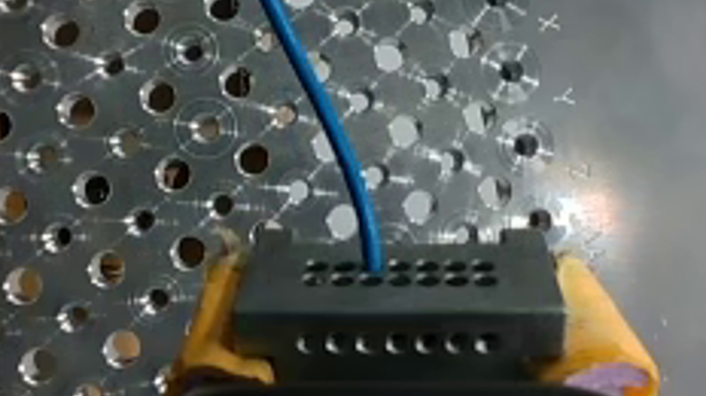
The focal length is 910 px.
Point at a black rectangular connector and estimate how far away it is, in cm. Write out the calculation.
Pixel: (454, 318)
Edge pixels: (235, 306), (561, 306)
Size in the image = 561 - 235 = 326 px
Actual size ≈ 3.9 cm
Depth = focal length · actual size / size in the image = 910 · 3.9 / 326 = 10.9 cm
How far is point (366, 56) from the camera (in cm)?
23.5
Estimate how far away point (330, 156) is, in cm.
23.3
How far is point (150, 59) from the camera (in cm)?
23.0
